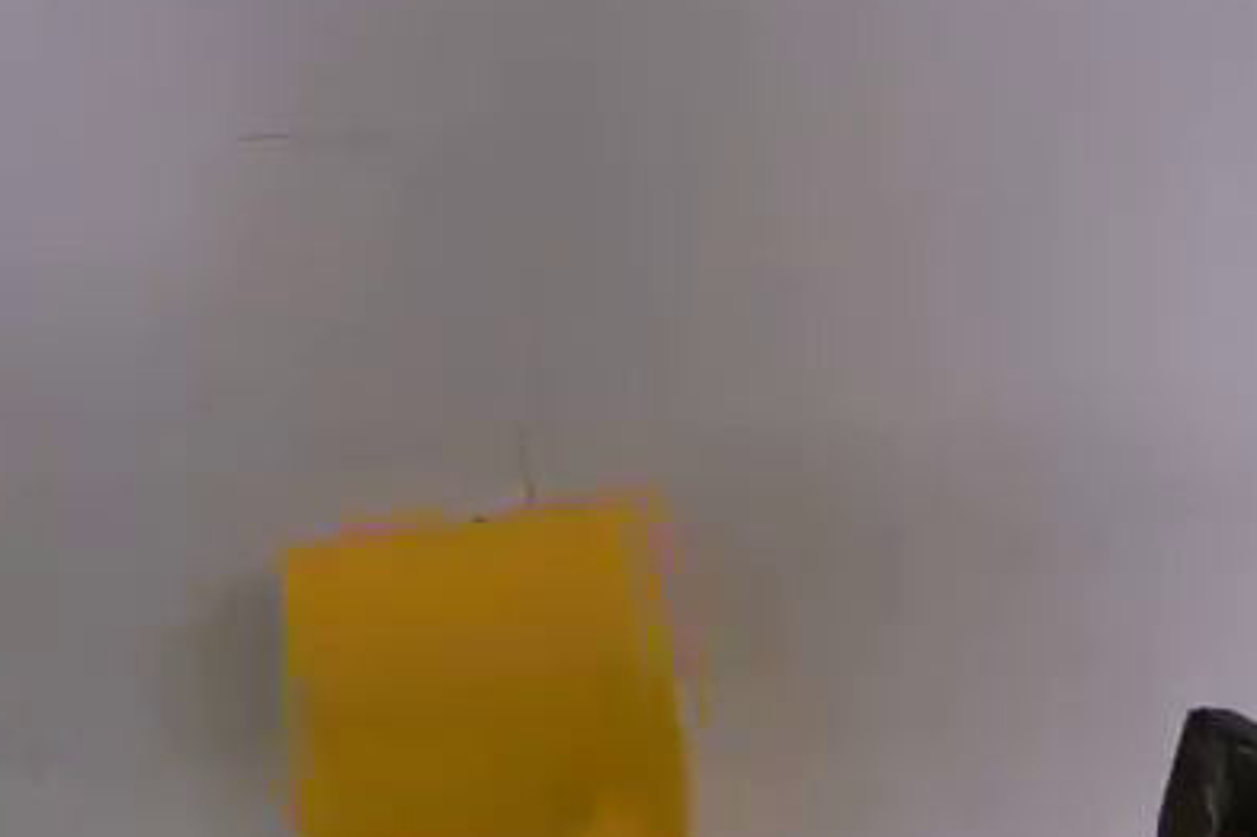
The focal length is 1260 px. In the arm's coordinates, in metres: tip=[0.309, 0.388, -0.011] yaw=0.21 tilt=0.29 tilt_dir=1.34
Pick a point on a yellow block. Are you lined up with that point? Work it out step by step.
Yellow block: at (498, 739)
Spot straight below the gripper: (558, 793)
Offset right in the image: about -0.005 m
Offset up in the image: about 0.005 m
Image right, in the arm's axes = (cos(yaw), sin(yaw)) = (cos(0.21), sin(0.21)) = (0.978, 0.208)
Image up, in the arm's axes = (-sin(yaw), cos(yaw)) = (-0.208, 0.978)
Move = offset right * image right + offset up * image up = -0.005 * (0.978, 0.208) + 0.005 * (-0.208, 0.978) = (-0.006, 0.004) m
Target = tip + move = (0.309, 0.388) + (-0.006, 0.004) = (0.303, 0.392) m
Length of the move = sqrt((-0.006)^2 + 0.004^2) = 0.007 m
Lined up (within 0.02 m)? 0.007 < 0.02, so yes
